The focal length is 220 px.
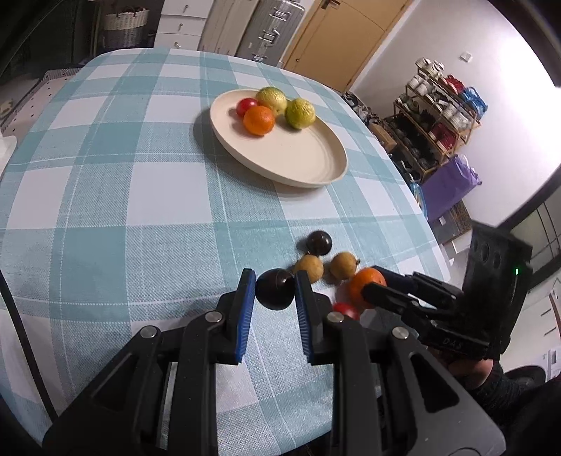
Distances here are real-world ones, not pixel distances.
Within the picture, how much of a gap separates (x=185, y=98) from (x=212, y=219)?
0.686 ft

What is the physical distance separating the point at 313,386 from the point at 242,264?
0.122 metres

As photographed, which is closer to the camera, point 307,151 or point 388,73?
point 307,151

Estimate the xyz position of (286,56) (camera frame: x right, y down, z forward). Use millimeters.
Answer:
(120, -1686, 1761)

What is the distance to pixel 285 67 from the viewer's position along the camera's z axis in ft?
6.168

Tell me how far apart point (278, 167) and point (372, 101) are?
244.4 cm

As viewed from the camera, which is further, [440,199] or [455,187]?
[440,199]

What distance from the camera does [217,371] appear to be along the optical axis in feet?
0.392

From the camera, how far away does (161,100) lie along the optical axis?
0.793ft

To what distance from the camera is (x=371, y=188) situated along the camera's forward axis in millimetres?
328

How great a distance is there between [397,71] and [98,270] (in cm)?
265.9

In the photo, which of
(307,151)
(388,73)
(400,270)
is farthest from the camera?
(388,73)

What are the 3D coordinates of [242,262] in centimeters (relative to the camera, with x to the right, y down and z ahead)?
(-2.7, 3.6, 17.5)

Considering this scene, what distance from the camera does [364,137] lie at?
44.6cm

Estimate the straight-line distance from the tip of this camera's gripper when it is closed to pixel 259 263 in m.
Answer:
0.052

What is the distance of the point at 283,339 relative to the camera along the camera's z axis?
15.2 cm

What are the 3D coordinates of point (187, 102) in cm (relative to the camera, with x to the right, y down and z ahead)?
(-12.7, -16.9, 25.9)

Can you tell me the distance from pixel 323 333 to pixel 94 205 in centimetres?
19.6

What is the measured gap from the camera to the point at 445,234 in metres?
1.285

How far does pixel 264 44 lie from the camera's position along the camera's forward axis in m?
1.214

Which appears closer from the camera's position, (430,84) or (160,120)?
(160,120)

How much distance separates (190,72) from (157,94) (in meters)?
0.116

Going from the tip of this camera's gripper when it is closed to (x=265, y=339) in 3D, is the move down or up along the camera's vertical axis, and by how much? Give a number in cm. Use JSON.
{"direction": "down", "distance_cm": 5.6}

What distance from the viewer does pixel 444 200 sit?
1.190 m

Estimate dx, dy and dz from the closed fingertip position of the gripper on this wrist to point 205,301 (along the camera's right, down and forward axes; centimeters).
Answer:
(-5.1, 2.6, 1.5)

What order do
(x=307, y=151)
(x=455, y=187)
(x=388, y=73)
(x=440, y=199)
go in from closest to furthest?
1. (x=307, y=151)
2. (x=455, y=187)
3. (x=440, y=199)
4. (x=388, y=73)

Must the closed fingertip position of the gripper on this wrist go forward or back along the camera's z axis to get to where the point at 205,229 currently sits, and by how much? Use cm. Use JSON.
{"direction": "forward", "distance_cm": 4.5}
